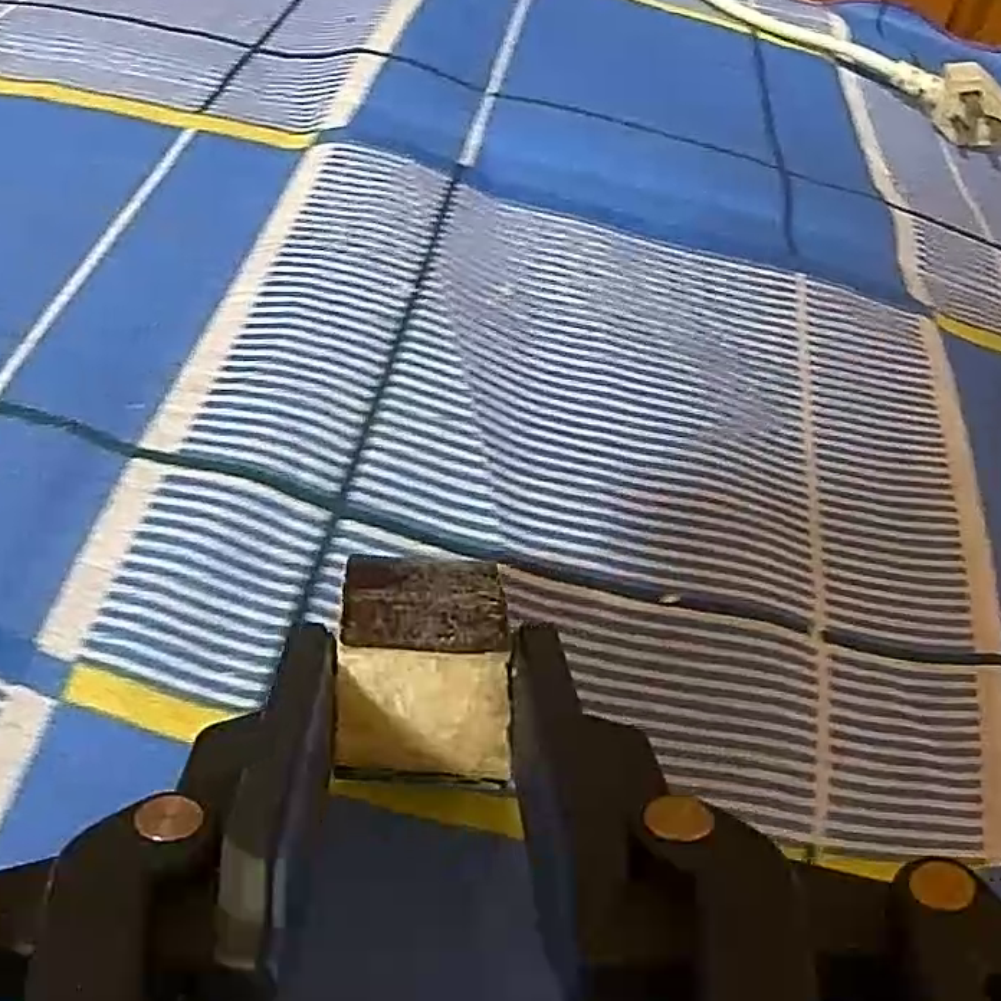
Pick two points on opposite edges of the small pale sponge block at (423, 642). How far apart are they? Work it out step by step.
True size ~ 3.1 cm
Endpoints: (422, 777), (425, 560)
Apparent size = sqrt((425 - 422)**2 + (777 - 560)**2) = 217 px
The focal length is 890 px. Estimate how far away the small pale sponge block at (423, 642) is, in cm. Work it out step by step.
Distance from the camera = focal length * true size / apparent size = 890 * 3.1 / 217 = 12.7 cm
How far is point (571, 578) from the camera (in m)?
0.15
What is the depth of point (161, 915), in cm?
6.7
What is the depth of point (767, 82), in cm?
28.9
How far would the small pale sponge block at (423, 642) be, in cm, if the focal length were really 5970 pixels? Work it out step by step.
Distance from the camera = focal length * true size / apparent size = 5970 * 3.1 / 217 = 85.3 cm
